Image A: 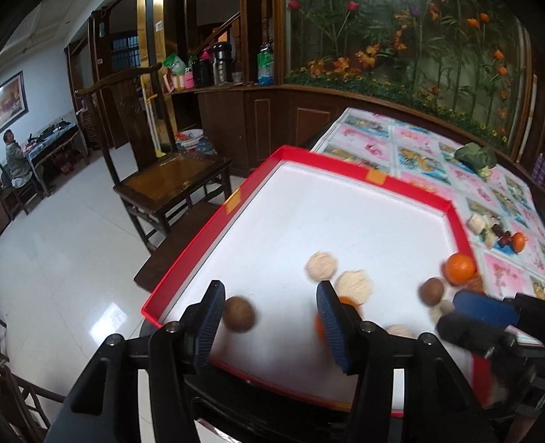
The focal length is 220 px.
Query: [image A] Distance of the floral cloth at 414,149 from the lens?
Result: roughly 42.8 centimeters
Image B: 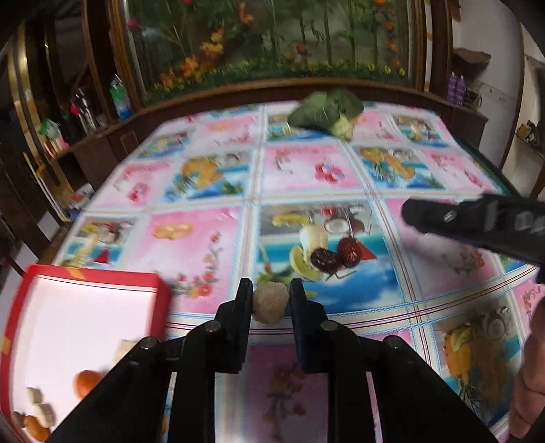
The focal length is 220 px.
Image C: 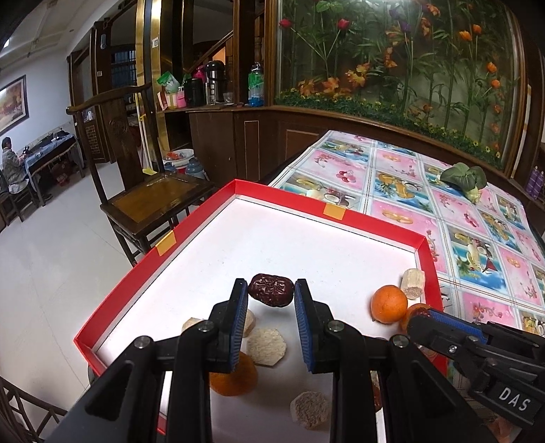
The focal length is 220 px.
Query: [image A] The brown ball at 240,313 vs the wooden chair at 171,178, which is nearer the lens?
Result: the brown ball
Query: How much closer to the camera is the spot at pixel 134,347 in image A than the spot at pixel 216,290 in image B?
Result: 10.9 centimeters
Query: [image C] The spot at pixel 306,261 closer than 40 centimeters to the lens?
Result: yes
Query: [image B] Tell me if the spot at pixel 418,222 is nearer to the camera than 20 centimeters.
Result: yes
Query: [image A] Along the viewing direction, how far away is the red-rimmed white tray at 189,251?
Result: roughly 14.7 centimeters
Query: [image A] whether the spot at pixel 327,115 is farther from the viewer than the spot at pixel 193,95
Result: no
